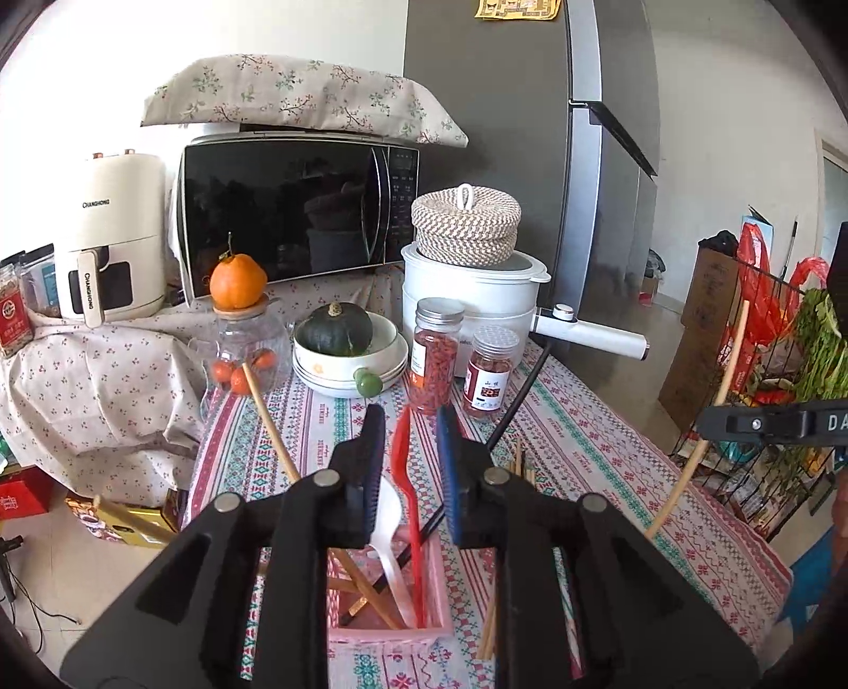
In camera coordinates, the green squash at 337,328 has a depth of 427 millimetres.
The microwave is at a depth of 495 millimetres.
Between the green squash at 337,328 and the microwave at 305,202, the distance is 238 millimetres.
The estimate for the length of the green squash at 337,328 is 106 millimetres.
